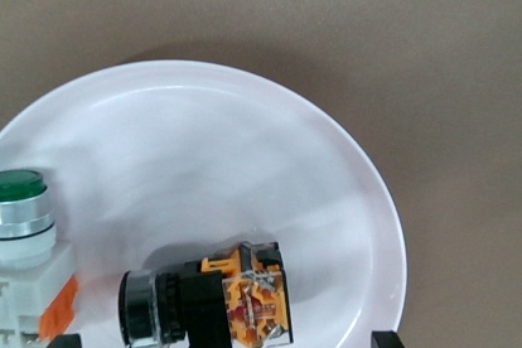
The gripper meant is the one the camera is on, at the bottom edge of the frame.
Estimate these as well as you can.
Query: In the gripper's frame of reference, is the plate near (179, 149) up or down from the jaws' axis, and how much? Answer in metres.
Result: up: 0.060 metres
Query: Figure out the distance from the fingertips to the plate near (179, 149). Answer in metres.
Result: 0.080 metres
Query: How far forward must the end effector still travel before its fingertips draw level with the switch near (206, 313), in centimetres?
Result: 3.0 centimetres
